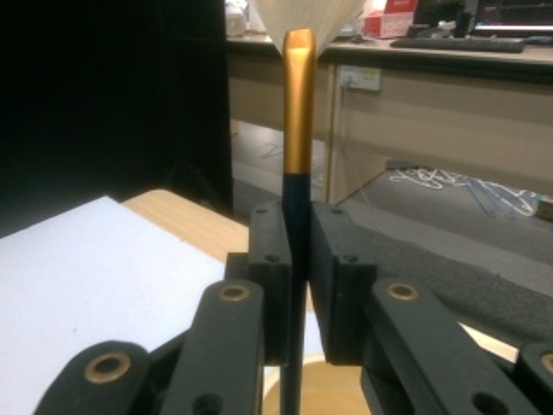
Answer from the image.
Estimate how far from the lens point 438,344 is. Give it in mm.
56
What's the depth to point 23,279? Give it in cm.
41.8
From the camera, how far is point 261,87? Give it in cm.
184.2
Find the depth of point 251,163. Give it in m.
2.458
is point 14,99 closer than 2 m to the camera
Yes.
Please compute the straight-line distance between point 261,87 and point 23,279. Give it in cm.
159.0
